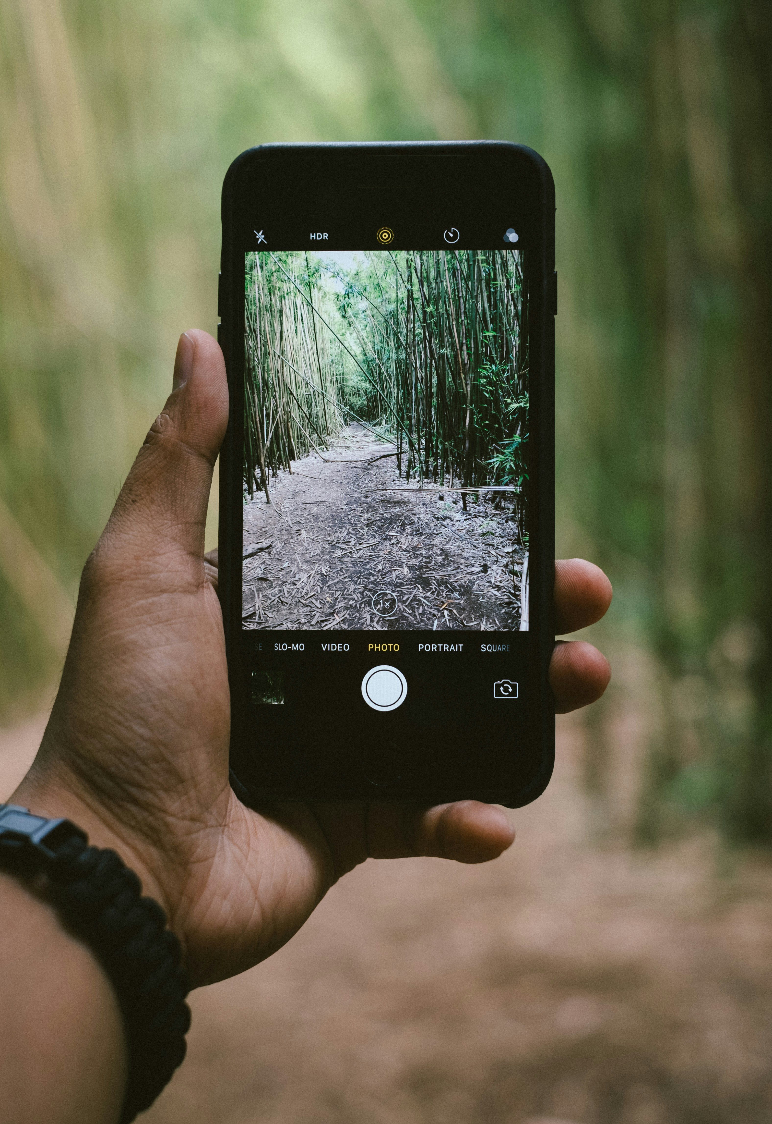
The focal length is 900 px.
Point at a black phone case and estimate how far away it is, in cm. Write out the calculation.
Pixel: (540, 451)
Edges: (397, 145), (401, 797)
Size in pixels = sqrt((401 - 397)**2 + (797 - 145)**2) = 652 px
Actual size ~ 15.9 cm
Depth = focal length * actual size / size in pixels = 900 * 15.9 / 652 = 21.9 cm
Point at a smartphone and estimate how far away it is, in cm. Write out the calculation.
Pixel: (389, 470)
Edges: (389, 146), (389, 798)
Size in pixels = 798 - 146 = 652 px
Actual size ~ 16.0 cm
Depth = focal length * actual size / size in pixels = 900 * 16.0 / 652 = 22.1 cm
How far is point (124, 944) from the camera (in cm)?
16.8
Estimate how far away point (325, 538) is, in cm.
22.4
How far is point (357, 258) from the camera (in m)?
0.222
